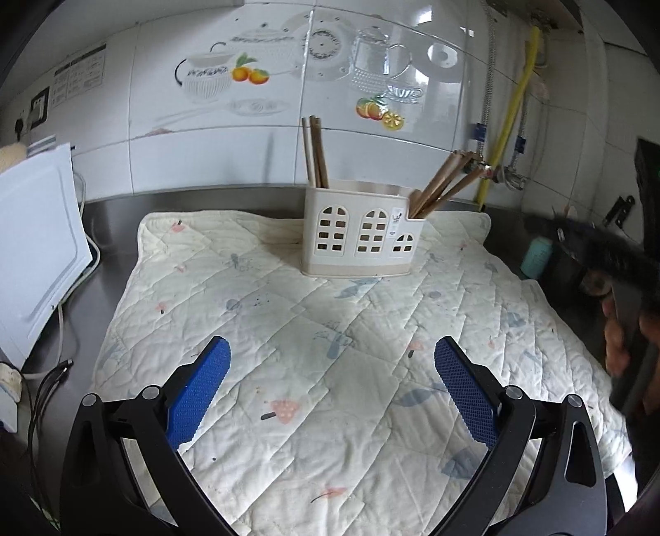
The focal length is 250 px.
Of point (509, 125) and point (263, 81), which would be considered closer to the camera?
point (263, 81)

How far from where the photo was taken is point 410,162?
476mm

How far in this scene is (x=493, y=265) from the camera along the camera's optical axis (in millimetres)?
513

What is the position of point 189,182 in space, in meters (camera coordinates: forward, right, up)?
(0.398, -0.264, 0.157)

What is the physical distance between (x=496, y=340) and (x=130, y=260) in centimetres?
66.1

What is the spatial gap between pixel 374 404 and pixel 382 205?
261 millimetres

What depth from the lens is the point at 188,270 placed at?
0.37 m

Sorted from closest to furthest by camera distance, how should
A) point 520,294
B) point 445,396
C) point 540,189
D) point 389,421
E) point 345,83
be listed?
point 389,421, point 445,396, point 345,83, point 520,294, point 540,189

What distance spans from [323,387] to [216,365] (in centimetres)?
16.9

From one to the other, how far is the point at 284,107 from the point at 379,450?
49.4 cm

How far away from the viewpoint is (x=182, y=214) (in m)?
0.39

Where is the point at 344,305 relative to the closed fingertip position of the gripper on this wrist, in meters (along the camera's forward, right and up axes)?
(0.220, 0.017, -0.019)

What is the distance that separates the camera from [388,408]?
0.22 metres

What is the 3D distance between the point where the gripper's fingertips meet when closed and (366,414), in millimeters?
140

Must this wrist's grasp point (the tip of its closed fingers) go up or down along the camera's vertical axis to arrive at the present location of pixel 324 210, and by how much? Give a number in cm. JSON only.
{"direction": "up", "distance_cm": 11.3}

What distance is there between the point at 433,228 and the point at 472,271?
0.13 metres

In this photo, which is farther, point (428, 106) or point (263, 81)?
point (428, 106)

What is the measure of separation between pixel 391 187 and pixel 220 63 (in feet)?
1.23

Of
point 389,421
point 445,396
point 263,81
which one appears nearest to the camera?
point 389,421

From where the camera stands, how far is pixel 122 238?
39.5cm

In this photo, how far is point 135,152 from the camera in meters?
0.33

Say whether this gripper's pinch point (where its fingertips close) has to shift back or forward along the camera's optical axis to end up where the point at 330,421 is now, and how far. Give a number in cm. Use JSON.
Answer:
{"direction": "forward", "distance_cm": 7.4}

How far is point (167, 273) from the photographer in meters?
0.36

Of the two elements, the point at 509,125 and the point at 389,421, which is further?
the point at 509,125

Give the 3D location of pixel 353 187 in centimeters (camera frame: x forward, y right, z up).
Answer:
(39.3, 3.3, 12.6)

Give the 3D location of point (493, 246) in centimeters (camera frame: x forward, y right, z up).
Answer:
(62.2, 46.2, 5.8)

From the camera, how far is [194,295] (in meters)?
0.33
